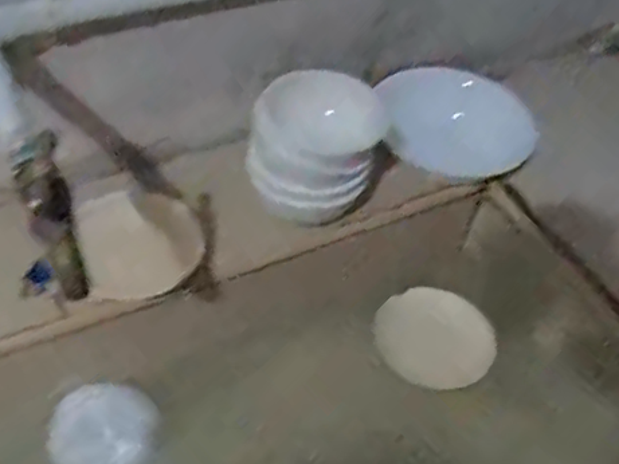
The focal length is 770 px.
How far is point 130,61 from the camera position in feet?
2.168

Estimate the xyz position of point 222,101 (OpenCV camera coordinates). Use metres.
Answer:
(-0.079, -0.118, 0.691)

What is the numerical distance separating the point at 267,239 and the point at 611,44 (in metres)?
0.490

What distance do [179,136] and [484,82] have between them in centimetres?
30.4

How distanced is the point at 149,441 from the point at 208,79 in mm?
318

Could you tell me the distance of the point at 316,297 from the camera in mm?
686

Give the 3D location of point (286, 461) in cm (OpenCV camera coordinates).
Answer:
(-2.0, 20.1, 67.4)

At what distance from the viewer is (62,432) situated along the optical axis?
2.082ft

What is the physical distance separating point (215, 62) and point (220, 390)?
28.9cm

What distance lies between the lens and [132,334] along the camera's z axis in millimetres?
649

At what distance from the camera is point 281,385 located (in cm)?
67.5

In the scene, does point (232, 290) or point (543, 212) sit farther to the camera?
point (543, 212)

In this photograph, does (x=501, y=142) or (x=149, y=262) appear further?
(x=501, y=142)

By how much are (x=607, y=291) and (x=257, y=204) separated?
319mm

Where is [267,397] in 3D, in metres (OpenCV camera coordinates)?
(-0.036, 0.145, 0.673)

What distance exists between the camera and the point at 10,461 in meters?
0.622

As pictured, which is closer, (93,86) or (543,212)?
(93,86)

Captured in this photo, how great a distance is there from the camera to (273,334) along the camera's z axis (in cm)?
67.1

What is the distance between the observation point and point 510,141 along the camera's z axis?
77.3cm

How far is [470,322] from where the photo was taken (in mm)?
723

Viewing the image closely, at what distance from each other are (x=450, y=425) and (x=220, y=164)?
1.018 feet
